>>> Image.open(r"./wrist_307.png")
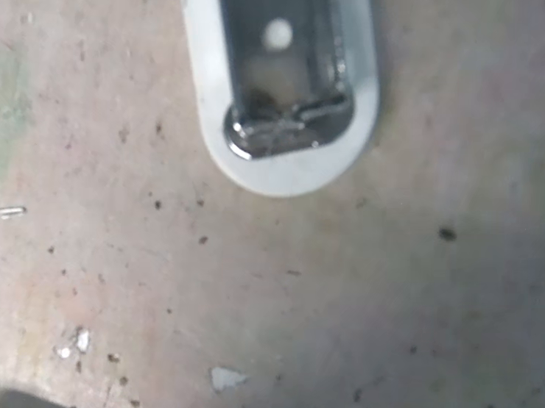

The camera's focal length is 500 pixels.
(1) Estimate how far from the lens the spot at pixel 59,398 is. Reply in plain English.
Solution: Roughly 9.3 centimetres.
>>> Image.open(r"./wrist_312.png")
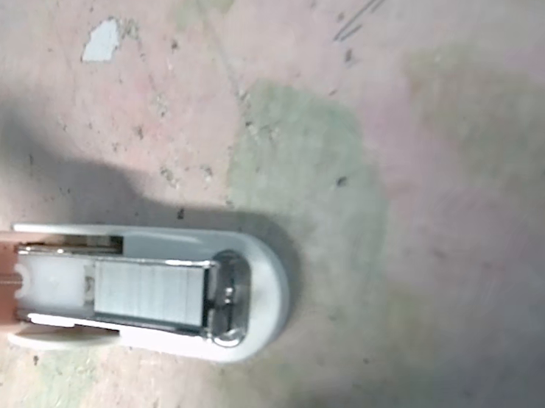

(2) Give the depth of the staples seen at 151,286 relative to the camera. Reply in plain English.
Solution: It's 10.4 centimetres away.
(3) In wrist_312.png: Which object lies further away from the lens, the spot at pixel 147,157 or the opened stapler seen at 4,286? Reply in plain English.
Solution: The more distant is the spot at pixel 147,157.
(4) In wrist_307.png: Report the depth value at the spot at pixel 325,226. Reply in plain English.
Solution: Approximately 9.4 centimetres.
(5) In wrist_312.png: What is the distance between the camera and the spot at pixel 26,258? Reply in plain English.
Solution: Approximately 10.7 centimetres.
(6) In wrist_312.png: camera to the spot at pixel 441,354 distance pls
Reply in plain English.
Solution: I'd estimate 10.6 centimetres.
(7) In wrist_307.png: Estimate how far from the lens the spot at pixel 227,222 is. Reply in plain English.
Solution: 9.3 centimetres from the camera.
